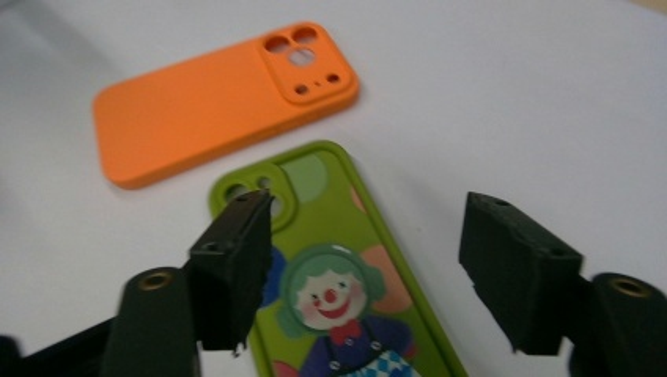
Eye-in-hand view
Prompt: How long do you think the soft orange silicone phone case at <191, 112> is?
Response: 151 millimeters

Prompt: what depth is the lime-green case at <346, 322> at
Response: 142 millimeters

